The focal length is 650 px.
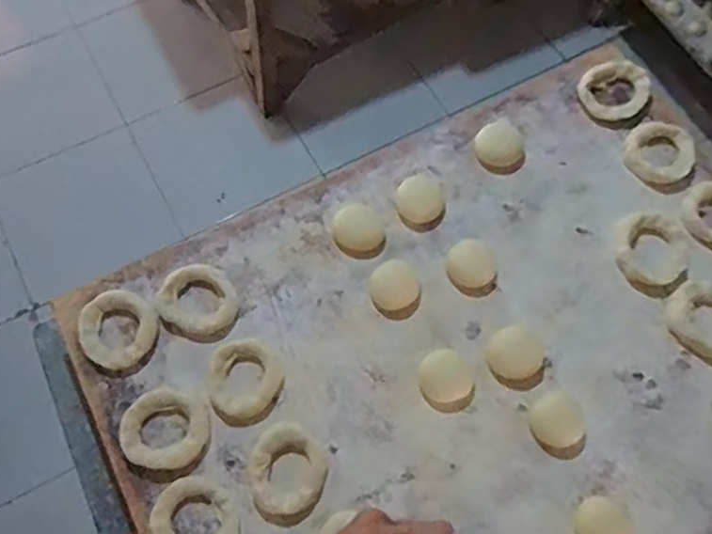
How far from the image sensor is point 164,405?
1.699ft

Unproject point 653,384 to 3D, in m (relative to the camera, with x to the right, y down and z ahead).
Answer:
(0.246, 0.098, 0.554)

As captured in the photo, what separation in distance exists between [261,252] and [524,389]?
255 millimetres

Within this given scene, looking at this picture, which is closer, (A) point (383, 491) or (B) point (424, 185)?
(A) point (383, 491)

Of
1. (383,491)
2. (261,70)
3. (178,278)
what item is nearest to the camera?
(383,491)

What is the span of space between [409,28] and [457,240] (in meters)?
1.415

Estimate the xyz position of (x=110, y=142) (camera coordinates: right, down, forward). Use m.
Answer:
(-0.694, -0.353, 1.795)

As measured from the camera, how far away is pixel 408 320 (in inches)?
22.16

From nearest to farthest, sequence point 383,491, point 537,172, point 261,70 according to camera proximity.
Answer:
point 383,491
point 537,172
point 261,70

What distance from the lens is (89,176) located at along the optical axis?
1.767 meters

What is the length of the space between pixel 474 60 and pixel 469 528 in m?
1.806

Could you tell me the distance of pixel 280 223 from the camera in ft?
1.951

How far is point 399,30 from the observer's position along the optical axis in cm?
182.4

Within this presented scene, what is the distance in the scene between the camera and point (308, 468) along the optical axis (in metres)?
0.507

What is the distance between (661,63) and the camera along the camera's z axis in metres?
1.978

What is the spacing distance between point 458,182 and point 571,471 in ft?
0.878

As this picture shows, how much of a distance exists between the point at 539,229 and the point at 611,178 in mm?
92

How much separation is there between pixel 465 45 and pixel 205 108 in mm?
829

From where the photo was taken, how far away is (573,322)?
0.571 meters

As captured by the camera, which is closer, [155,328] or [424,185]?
[155,328]

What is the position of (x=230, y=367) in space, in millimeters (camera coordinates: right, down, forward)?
(-104, 83, 531)

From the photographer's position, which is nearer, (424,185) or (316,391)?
(316,391)

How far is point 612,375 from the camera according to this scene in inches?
21.90
